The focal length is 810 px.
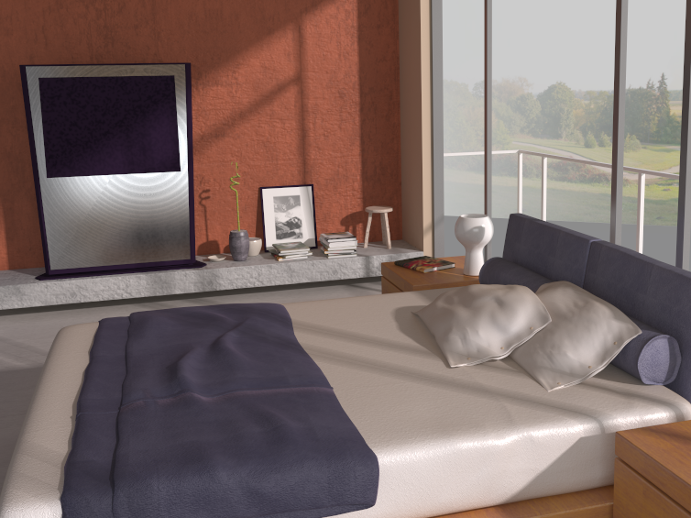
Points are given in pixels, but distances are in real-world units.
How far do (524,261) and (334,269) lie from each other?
2.69 m

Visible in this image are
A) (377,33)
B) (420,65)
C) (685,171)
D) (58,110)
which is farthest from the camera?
(377,33)

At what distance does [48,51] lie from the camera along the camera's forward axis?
633 cm

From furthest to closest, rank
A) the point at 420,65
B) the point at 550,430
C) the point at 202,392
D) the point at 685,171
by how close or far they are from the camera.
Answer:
the point at 420,65, the point at 685,171, the point at 202,392, the point at 550,430

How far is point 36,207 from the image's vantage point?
654 centimetres

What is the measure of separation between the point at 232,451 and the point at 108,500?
36cm

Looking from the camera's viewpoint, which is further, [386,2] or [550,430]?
[386,2]

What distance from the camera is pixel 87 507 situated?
228 cm

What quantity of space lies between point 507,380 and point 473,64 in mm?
21384

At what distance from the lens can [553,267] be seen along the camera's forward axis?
3846mm

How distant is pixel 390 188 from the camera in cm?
721

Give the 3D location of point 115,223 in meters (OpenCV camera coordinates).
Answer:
(-1.75, -0.27, 6.25)

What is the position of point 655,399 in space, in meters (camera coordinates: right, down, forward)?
(1.07, 0.48, 2.78)

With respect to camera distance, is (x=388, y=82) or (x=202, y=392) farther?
(x=388, y=82)

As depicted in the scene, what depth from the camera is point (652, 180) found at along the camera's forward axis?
71.4 ft

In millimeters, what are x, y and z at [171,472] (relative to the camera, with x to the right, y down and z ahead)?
(-489, 602, 2350)

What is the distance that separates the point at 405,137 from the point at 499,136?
55.8 feet

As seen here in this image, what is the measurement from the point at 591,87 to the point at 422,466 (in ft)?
69.6

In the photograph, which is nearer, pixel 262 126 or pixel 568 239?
pixel 568 239

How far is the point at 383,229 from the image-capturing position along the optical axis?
23.3 feet

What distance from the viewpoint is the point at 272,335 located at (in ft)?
11.8

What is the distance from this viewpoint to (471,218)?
4544 mm

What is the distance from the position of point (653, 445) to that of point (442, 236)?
4.38 meters
